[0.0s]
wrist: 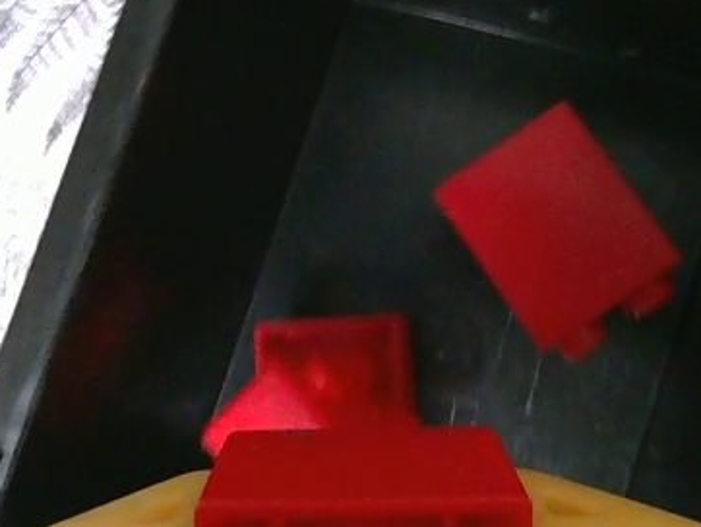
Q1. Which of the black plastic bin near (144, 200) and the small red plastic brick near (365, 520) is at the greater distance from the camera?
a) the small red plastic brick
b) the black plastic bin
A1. b)

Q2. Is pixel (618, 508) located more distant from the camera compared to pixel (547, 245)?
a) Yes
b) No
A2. b)

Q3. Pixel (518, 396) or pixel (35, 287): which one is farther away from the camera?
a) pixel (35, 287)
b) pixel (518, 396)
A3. b)

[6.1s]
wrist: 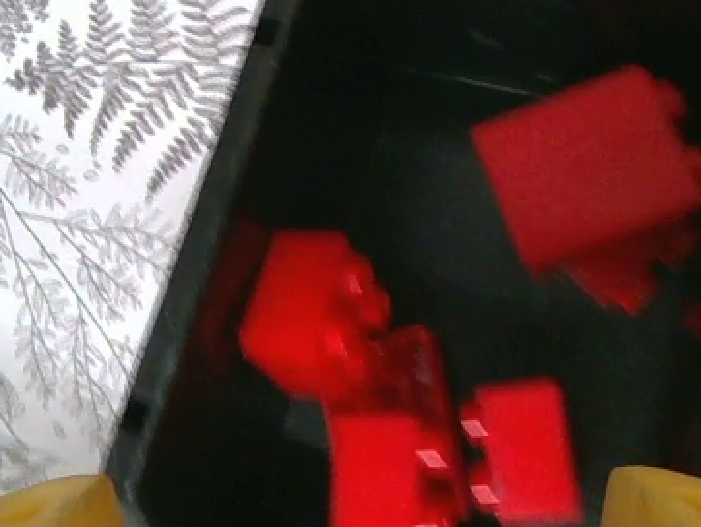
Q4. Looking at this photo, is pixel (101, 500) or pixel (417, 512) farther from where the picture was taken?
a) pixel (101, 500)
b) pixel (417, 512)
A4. b)

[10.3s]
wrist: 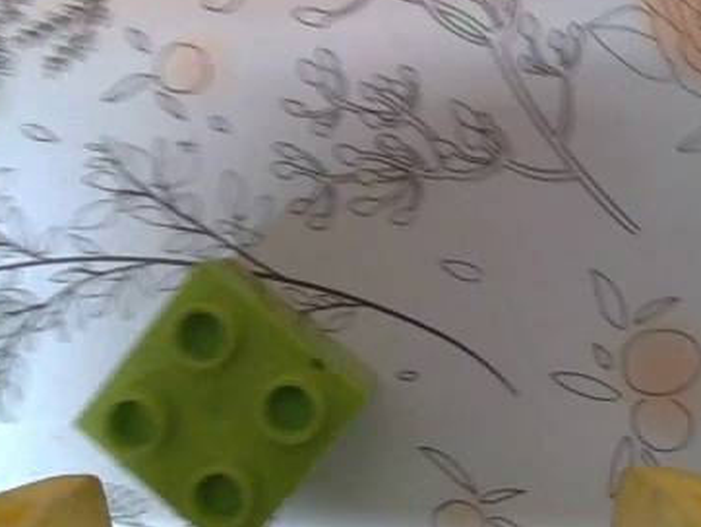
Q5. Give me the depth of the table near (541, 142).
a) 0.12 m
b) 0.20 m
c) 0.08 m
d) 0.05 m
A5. a)

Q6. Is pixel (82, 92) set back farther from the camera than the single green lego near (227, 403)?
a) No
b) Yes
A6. b)

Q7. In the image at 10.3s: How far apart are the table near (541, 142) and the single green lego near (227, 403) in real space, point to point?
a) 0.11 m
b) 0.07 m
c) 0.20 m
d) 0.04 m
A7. b)

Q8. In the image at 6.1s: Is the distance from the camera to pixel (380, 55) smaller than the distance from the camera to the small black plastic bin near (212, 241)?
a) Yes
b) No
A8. b)

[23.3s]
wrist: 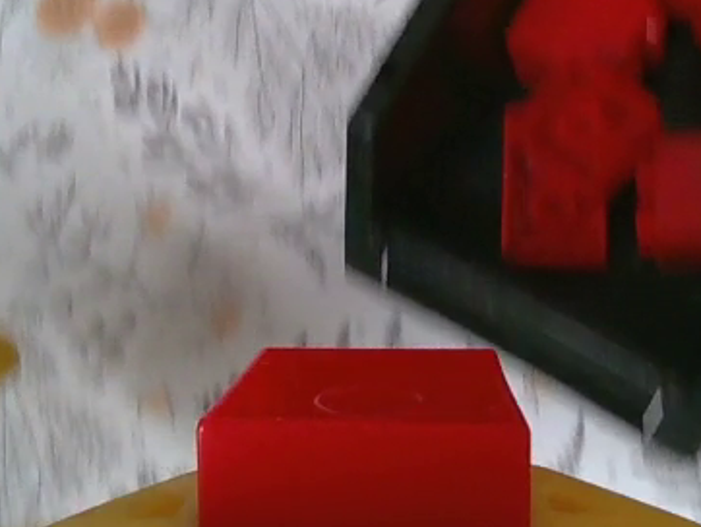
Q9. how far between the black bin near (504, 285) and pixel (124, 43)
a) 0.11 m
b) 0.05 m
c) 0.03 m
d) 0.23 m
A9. d)

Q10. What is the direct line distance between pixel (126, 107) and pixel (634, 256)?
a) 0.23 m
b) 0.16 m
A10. a)

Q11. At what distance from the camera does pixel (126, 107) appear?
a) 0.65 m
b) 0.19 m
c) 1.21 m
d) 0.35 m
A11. d)

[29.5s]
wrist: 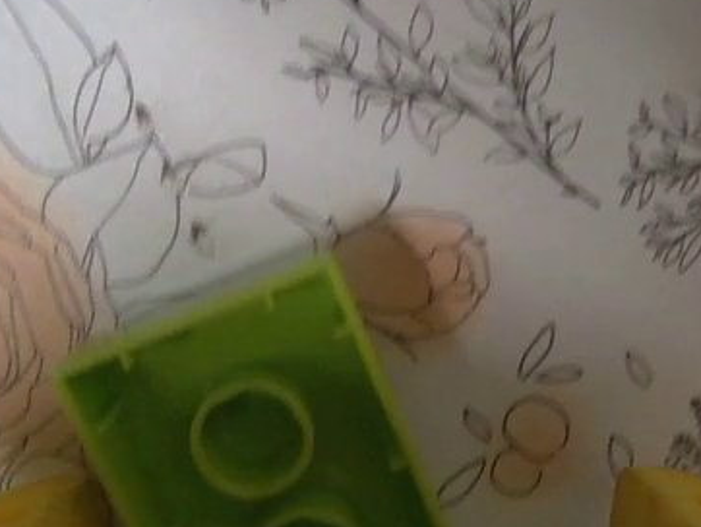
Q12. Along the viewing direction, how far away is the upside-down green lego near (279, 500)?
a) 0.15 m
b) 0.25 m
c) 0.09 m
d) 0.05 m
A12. c)

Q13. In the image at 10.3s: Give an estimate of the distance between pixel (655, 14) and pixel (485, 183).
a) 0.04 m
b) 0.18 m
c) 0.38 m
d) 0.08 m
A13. a)

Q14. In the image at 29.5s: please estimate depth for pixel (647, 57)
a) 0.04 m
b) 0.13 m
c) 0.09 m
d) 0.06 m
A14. c)

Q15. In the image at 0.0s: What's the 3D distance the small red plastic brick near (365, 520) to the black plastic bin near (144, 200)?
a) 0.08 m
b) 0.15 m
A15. a)

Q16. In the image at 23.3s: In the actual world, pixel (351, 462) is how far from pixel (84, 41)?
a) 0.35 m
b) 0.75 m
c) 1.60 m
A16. a)

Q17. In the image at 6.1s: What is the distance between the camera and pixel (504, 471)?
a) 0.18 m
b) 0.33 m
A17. a)

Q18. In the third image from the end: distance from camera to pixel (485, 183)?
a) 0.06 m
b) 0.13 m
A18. b)

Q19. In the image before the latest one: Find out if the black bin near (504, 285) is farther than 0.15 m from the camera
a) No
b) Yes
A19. b)

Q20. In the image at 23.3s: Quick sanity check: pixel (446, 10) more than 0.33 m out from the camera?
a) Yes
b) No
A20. b)

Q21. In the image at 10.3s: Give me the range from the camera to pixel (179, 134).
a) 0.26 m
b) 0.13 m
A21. b)

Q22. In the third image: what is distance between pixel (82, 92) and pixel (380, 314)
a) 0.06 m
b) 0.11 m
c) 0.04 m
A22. a)

